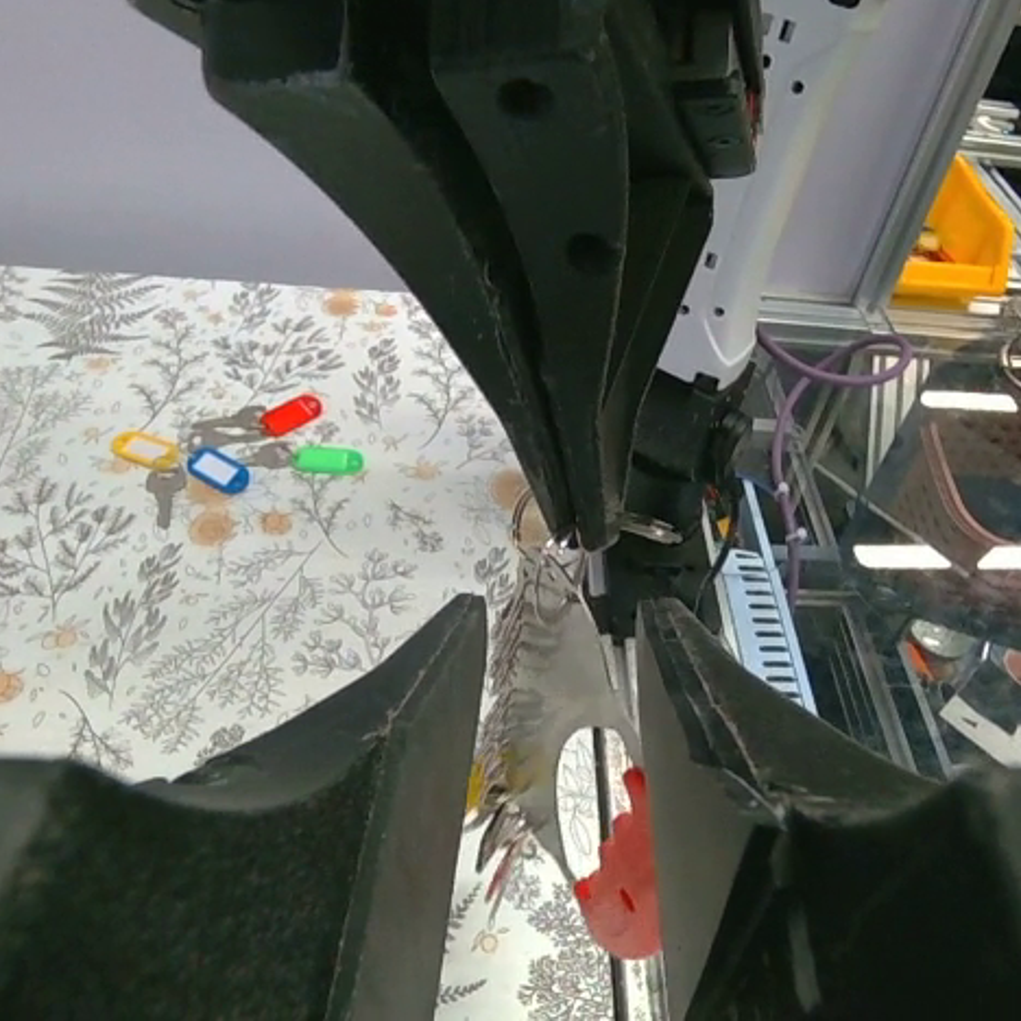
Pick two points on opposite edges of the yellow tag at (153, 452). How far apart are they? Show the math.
True size: about 4.8 cm
Edges: (112, 441), (177, 459)
Size in pixels = sqrt((177 - 112)^2 + (459 - 441)^2) = 67 px
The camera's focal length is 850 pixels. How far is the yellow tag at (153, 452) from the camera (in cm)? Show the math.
Distance = focal length * true size / size in pixels = 850 * 4.8 / 67 = 60.9 cm
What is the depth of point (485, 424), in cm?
64.2
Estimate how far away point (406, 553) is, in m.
0.546
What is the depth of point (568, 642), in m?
0.198
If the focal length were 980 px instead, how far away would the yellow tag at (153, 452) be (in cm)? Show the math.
Distance = focal length * true size / size in pixels = 980 * 4.8 / 67 = 70.2 cm
